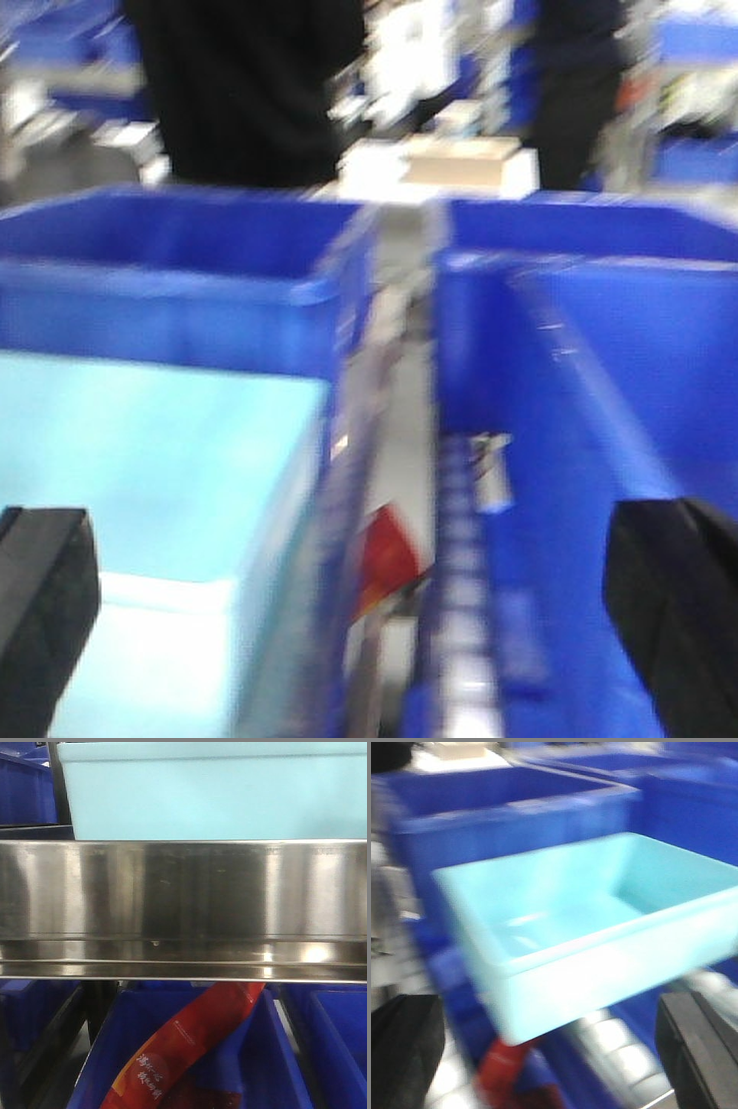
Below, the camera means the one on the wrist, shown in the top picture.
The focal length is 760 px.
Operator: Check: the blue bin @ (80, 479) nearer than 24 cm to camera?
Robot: no
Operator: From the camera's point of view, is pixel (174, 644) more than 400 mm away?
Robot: no
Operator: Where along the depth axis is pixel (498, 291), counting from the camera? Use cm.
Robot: 66.7 cm
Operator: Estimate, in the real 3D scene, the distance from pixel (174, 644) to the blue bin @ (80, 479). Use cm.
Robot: 17.0 cm
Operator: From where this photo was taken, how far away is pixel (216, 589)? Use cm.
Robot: 31.8 cm
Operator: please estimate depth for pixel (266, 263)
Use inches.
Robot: 37.6 in
